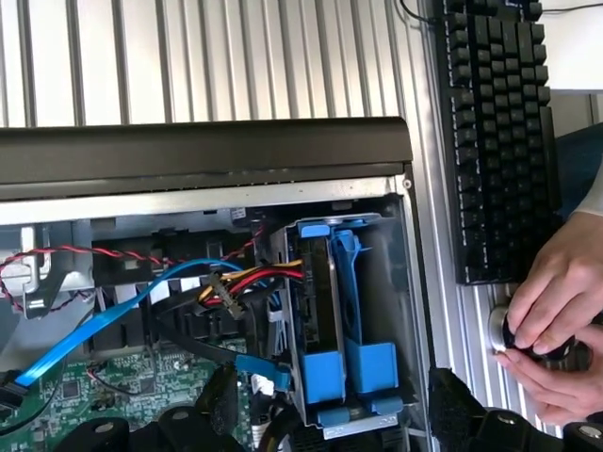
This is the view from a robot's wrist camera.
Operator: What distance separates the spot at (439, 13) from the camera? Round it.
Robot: The depth of the spot at (439, 13) is 16 in.
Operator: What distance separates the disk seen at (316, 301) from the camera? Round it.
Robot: The depth of the disk seen at (316, 301) is 8 in.
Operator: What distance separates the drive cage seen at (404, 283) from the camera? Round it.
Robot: The depth of the drive cage seen at (404, 283) is 9 in.
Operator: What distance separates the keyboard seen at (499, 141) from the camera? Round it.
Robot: The depth of the keyboard seen at (499, 141) is 15 in.
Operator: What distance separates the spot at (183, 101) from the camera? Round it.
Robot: The depth of the spot at (183, 101) is 14 in.
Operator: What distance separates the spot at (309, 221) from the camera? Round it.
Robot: The depth of the spot at (309, 221) is 8 in.
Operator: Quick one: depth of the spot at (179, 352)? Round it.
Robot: The distance between the lens and the spot at (179, 352) is 12 in.
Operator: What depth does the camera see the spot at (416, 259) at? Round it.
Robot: The distance from the camera to the spot at (416, 259) comes out to 8 in.
